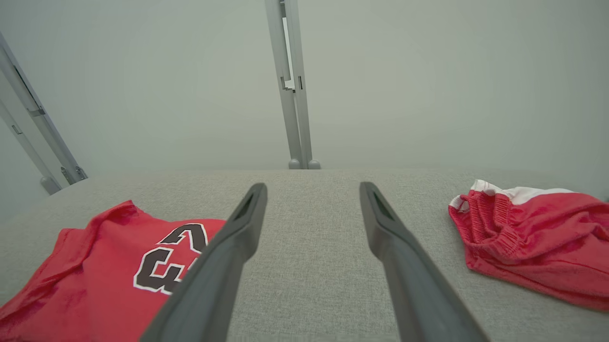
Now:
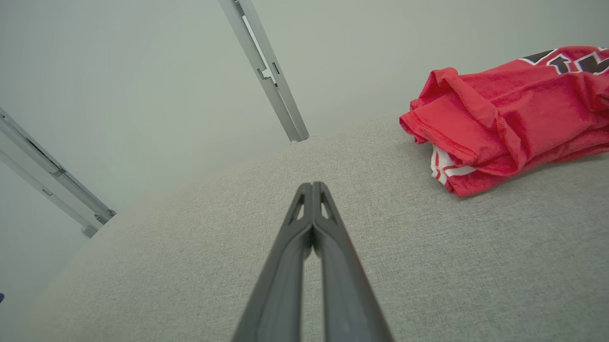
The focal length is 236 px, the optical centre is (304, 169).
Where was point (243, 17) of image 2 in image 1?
[284, 19]
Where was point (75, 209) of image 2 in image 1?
[41, 156]
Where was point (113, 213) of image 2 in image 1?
[82, 172]
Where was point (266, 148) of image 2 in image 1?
[263, 158]
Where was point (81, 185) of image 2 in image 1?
[56, 132]
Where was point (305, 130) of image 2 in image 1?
[309, 153]
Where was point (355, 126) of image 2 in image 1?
[368, 177]
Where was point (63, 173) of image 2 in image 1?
[41, 114]
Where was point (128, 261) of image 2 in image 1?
hidden
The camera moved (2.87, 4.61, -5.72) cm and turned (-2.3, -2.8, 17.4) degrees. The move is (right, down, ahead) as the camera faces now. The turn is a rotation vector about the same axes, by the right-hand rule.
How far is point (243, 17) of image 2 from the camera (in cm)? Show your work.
Same point in image 1: (284, 19)
Lens distortion: small
Without the rotation = (284, 19) rotated by (2.3, 2.8, -17.4) degrees = (249, 18)
Parallax in x = 249 - 243 = 6 px, too small to triangulate
Depth: about 64.0 cm
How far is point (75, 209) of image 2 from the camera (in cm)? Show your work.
Same point in image 1: (41, 156)
Lens distortion: too large to triangulate
Depth: about 102.1 cm
